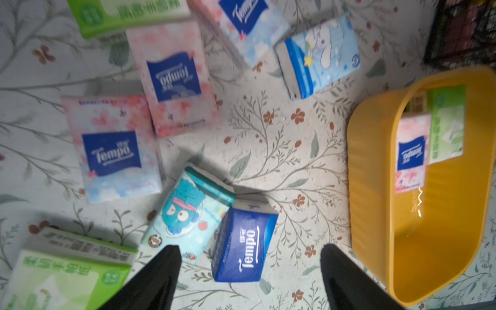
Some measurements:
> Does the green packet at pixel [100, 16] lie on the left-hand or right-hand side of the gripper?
Left, as far as I can tell.
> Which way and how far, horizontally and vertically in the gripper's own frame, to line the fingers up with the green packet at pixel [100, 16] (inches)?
Shift 3.7 in left and 4.4 in up.
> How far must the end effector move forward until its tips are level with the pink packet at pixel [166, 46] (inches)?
Around 3.2 in to go.
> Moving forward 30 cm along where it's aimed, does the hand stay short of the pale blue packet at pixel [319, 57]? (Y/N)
N
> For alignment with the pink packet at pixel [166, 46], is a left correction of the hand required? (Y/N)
Y
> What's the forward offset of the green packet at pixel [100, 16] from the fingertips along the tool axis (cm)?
It's 7.6 cm.
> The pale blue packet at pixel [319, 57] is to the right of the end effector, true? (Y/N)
Y
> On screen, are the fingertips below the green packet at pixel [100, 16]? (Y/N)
Y.
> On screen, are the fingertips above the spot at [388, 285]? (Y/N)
Y.
